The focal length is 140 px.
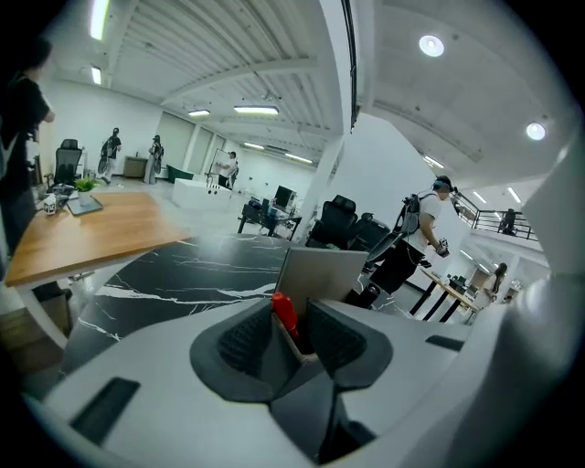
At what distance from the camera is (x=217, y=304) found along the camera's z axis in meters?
0.217

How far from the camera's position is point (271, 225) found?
1.645 meters

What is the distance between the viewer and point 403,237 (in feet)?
3.898

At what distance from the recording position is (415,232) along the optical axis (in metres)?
1.104

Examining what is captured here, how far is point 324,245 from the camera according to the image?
1855 mm

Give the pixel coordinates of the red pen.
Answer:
(285, 312)

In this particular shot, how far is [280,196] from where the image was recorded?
129.85 inches
